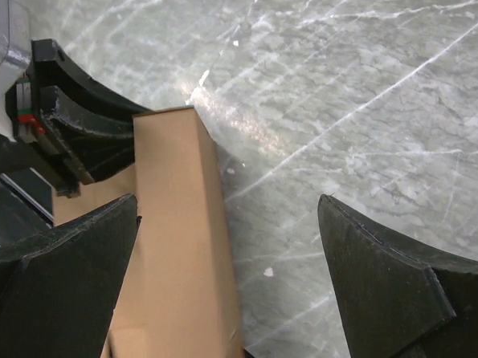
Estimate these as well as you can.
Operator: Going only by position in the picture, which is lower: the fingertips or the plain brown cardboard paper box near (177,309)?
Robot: the plain brown cardboard paper box near (177,309)
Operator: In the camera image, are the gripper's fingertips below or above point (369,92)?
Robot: below
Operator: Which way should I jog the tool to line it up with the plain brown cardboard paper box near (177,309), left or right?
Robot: left
